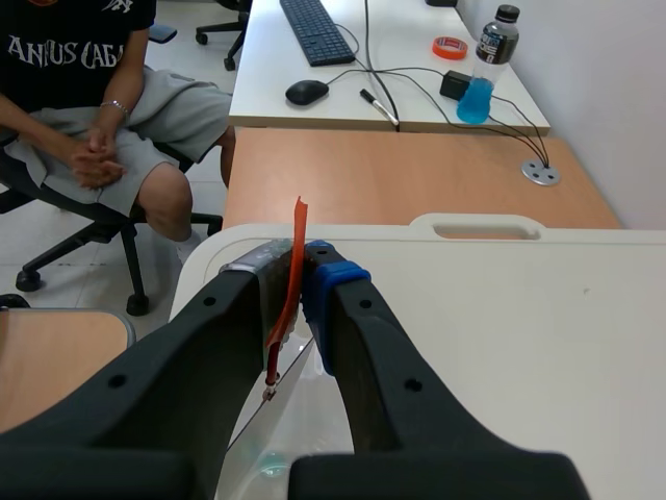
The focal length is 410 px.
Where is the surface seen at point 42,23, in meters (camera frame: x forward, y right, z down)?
(0.821, -0.608, -0.458)

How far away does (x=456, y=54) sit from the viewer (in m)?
1.03

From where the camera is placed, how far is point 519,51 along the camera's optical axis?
1.03 metres

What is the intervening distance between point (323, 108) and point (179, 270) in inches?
35.61

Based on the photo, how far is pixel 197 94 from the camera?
104.8 cm

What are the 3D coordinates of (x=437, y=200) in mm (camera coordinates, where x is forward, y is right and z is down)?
(715, 172, -83)

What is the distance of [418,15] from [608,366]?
1.18 meters

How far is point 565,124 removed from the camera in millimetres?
864

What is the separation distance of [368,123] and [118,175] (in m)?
0.57

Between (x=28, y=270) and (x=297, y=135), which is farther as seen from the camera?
(x=28, y=270)

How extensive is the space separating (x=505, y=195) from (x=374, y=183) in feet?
0.78

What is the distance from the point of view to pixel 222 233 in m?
0.35

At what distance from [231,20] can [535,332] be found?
2.80 metres

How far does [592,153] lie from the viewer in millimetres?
787

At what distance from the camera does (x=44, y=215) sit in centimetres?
156.0

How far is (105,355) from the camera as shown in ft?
1.65

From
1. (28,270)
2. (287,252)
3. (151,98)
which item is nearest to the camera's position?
(287,252)

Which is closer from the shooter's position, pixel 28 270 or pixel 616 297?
pixel 616 297

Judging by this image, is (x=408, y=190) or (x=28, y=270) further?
(x=28, y=270)

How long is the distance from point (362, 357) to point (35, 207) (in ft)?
6.34

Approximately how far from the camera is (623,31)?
2.327 ft

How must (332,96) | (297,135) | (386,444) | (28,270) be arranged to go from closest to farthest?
(386,444), (297,135), (332,96), (28,270)

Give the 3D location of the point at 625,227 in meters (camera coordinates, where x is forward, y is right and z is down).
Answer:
(0.712, 0.507, -0.036)
